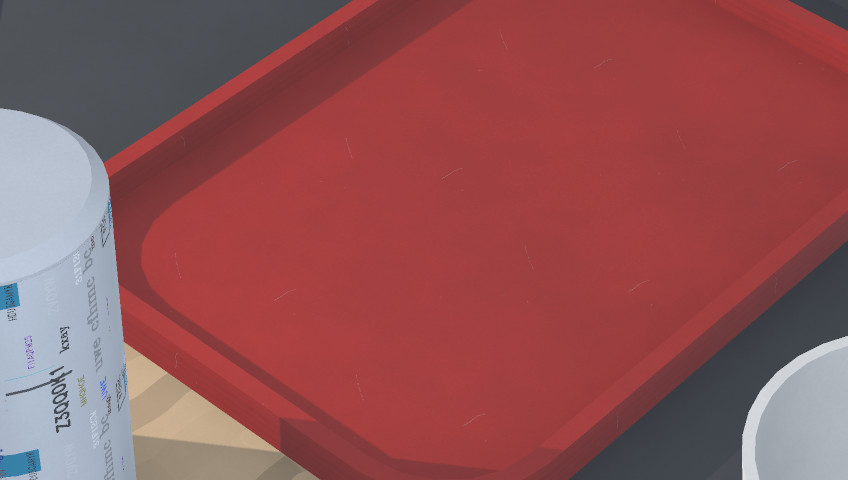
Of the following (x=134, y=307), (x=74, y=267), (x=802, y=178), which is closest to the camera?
(x=74, y=267)

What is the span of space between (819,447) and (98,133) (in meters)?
0.303

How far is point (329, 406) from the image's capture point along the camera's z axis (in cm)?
75.1

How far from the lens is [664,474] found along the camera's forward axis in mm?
740

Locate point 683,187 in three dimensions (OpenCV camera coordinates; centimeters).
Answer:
(8.2, -1.7, 82.3)

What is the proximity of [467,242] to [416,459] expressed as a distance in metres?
0.092

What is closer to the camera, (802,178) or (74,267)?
(74,267)

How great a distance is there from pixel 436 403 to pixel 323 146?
0.119m

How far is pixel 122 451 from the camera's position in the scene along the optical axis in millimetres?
694

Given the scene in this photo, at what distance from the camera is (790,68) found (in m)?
0.868

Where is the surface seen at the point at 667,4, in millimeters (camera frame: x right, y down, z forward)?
(84, -81, 893)

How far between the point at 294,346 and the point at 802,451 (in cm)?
18.9

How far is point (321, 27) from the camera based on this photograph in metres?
0.862

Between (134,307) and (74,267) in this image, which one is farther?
(134,307)

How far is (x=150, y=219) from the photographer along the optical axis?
80.9 centimetres

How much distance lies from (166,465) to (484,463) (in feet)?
0.296

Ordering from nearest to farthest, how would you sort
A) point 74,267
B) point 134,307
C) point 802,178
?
point 74,267 → point 134,307 → point 802,178

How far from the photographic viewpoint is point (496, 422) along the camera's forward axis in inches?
29.41

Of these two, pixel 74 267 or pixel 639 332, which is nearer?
pixel 74 267

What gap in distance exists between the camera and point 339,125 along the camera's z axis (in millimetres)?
843

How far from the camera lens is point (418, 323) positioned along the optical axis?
2.547ft

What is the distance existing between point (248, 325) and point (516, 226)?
0.093 meters

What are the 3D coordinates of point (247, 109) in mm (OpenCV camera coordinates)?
(-57, -43, 845)
